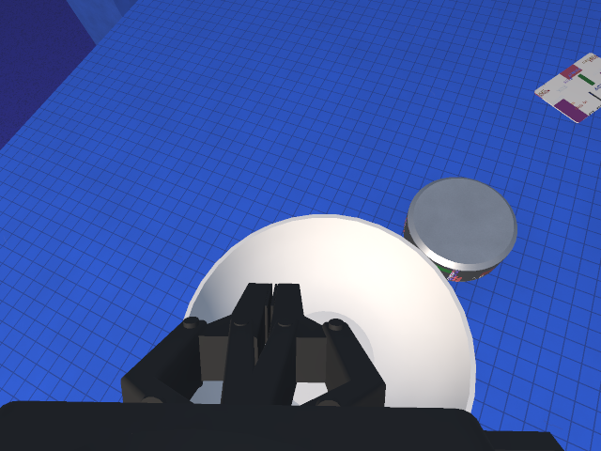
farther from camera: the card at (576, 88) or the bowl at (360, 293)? I'd go with the card.
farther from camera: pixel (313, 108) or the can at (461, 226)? I'd go with pixel (313, 108).
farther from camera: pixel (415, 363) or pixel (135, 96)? I'd go with pixel (135, 96).
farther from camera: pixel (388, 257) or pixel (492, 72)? I'd go with pixel (492, 72).
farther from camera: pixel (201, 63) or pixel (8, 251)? I'd go with pixel (201, 63).
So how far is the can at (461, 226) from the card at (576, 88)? approx 226 mm
